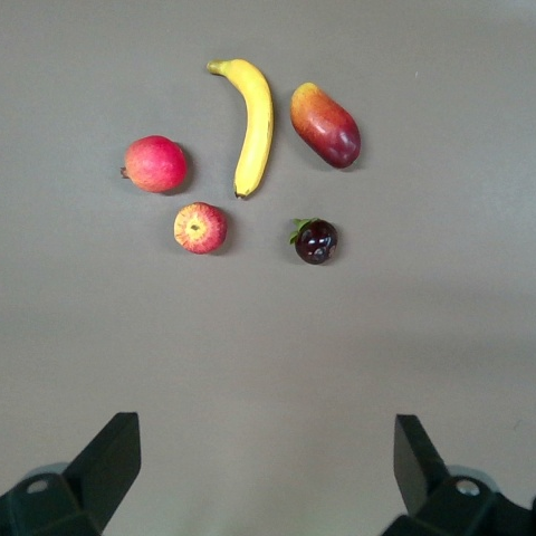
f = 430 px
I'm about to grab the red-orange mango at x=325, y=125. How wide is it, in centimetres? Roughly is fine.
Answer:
My estimate is 6 centimetres.
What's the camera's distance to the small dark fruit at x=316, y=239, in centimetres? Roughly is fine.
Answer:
The camera is 57 centimetres from the small dark fruit at x=316, y=239.
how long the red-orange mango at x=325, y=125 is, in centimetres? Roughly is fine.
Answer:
Around 12 centimetres long.
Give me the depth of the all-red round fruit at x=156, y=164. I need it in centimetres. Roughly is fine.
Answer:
Around 56 centimetres.
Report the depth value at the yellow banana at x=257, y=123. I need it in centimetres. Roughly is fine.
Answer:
I'd say 57 centimetres.
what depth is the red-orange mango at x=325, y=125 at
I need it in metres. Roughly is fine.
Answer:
About 0.55 metres.
